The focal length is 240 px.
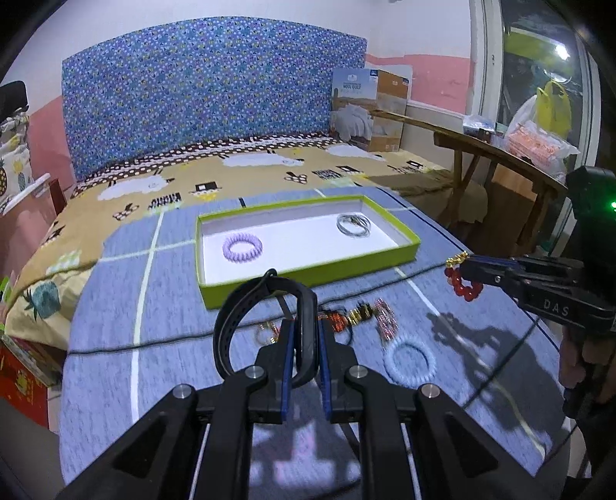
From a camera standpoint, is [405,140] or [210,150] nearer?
[210,150]

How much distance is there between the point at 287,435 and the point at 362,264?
0.194 meters

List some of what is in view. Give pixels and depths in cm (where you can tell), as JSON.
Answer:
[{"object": "patterned sheet", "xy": [230, 181], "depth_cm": 70.6}, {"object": "grey wire ring", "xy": [352, 224]}, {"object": "pale blue bracelet", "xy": [407, 360]}, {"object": "green tray", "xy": [216, 295], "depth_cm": 21.4}, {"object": "wooden table", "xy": [497, 153]}, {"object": "black watch band", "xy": [238, 320]}]

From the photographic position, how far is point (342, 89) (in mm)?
1155

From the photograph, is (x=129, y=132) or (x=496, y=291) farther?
(x=129, y=132)

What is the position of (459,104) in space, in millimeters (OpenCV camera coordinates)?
(873, -906, 891)

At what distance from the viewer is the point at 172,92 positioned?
34.10 inches

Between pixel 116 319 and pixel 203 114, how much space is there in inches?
50.22

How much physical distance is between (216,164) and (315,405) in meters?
0.962

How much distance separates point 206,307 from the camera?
0.723ft

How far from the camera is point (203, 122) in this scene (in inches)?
41.99

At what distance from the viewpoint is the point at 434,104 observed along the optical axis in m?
1.022

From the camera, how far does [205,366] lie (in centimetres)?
17.3

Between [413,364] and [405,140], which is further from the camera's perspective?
[405,140]

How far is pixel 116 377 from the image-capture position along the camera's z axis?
0.143m

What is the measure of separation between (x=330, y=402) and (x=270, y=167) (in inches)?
35.06

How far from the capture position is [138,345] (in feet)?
0.576

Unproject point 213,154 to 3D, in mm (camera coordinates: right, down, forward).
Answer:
(-441, -530, 997)
